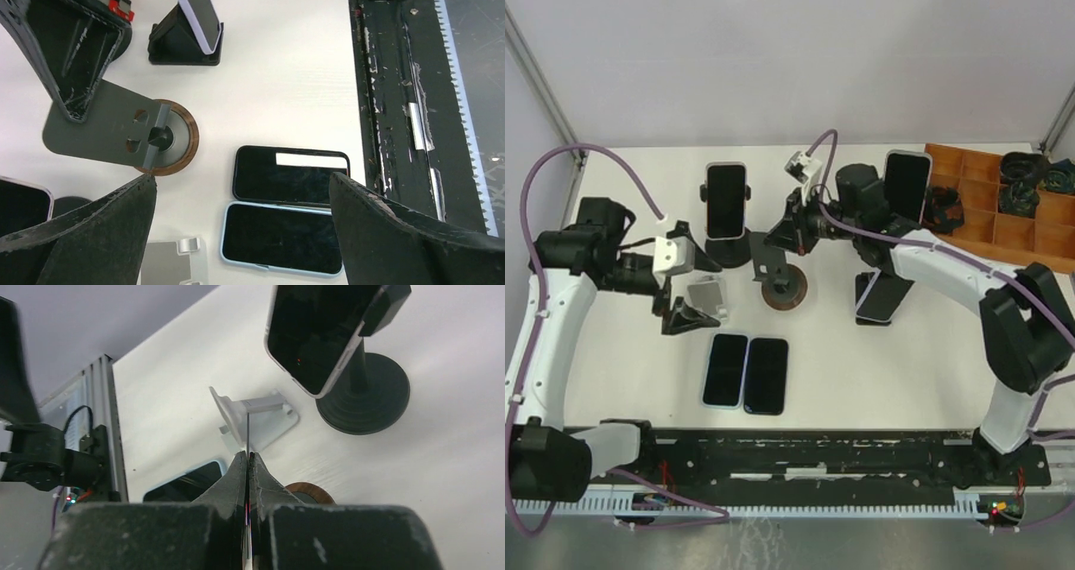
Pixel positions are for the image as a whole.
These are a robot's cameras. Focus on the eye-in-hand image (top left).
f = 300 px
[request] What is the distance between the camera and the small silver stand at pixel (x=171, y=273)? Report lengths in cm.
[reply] The camera is 31.7cm from the small silver stand at pixel (x=171, y=273).
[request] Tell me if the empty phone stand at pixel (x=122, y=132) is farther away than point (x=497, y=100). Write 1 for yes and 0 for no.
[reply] 0
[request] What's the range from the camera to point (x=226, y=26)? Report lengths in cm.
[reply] It's 48.4cm away.
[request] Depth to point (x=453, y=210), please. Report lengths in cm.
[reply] About 36.8cm.
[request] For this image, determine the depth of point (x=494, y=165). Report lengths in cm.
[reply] Depth: 38.3cm.
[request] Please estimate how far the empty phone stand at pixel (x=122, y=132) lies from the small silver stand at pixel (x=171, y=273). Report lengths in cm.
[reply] Roughly 16.2cm.
